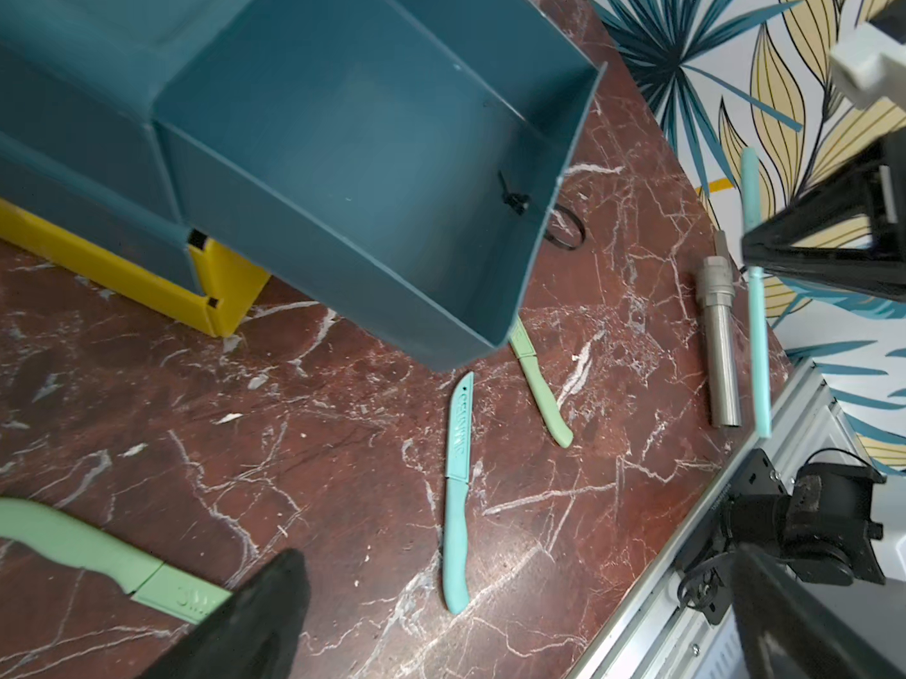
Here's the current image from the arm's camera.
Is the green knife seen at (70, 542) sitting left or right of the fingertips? Left.
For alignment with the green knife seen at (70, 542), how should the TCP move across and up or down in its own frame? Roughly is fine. Left 24 cm, down 12 cm.
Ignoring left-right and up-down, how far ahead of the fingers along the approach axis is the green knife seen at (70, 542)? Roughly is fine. 10 cm.
